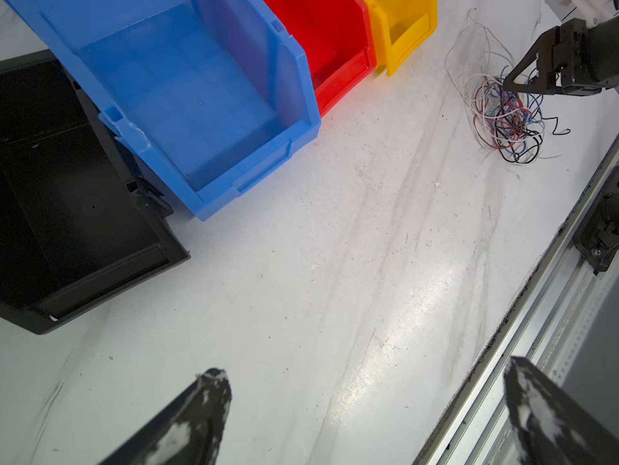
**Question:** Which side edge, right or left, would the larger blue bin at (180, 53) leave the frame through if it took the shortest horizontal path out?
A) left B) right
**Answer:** A

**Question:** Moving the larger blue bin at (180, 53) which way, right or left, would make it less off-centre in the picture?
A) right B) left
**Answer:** A

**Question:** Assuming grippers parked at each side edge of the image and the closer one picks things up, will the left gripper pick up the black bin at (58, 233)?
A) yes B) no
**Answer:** A

